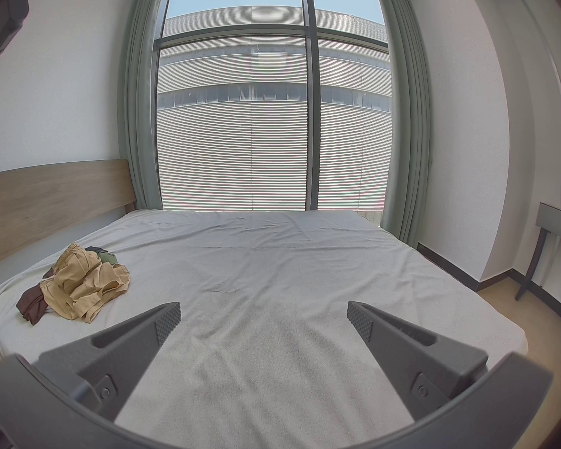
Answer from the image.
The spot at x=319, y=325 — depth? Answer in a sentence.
The camera is separated from the spot at x=319, y=325 by 41.9 cm.
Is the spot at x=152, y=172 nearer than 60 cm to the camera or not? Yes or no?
No.
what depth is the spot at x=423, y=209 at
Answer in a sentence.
The camera sees the spot at x=423, y=209 at a depth of 146.4 cm.
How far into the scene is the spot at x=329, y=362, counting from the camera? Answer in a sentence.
Relative to the camera, the spot at x=329, y=362 sits at a depth of 32.3 cm.
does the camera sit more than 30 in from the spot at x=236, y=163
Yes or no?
Yes.
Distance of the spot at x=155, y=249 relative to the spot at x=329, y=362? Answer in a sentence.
The direct distance between the spot at x=329, y=362 and the spot at x=155, y=249 works out to 83.7 cm.
